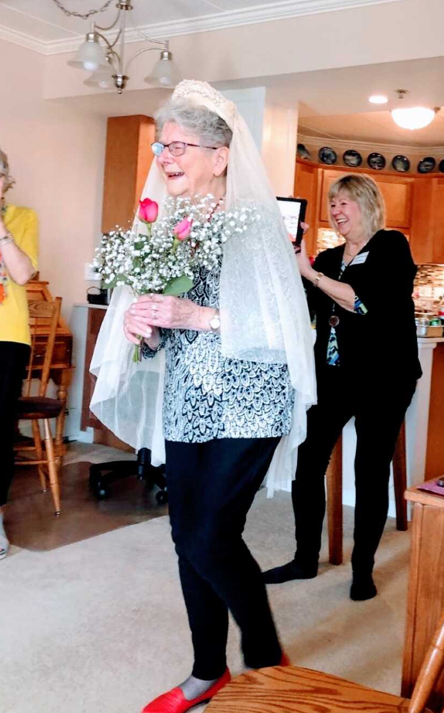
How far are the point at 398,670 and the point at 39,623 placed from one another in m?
1.07

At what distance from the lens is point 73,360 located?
4858 millimetres

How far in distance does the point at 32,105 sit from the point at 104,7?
1.05m

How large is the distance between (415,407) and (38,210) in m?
2.72

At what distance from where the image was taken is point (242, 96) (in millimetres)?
4070

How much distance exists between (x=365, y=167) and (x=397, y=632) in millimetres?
5658

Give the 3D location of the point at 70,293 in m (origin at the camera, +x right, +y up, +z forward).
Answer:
(-1.03, 0.43, 4.97)

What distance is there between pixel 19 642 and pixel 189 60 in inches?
124

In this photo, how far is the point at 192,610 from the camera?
1.68 metres

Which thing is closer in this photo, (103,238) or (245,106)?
(103,238)

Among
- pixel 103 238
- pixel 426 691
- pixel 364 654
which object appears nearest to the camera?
pixel 426 691

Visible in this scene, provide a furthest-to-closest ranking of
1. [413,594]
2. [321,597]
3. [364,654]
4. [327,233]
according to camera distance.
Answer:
1. [327,233]
2. [321,597]
3. [364,654]
4. [413,594]

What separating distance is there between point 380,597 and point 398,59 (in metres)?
2.37

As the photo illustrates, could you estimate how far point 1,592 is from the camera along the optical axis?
2430mm

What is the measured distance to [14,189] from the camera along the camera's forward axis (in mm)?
4592

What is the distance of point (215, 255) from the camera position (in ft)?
4.95

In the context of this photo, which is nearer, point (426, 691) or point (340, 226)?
point (426, 691)

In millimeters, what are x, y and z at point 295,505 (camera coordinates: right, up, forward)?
(266, -536, 2637)

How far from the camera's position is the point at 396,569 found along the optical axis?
2853mm

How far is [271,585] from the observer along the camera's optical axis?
2.63 meters

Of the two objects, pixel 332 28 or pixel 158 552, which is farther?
pixel 332 28

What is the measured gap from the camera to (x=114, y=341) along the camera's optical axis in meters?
1.76

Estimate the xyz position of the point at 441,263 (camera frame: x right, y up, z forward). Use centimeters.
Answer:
(212, 90, 706)
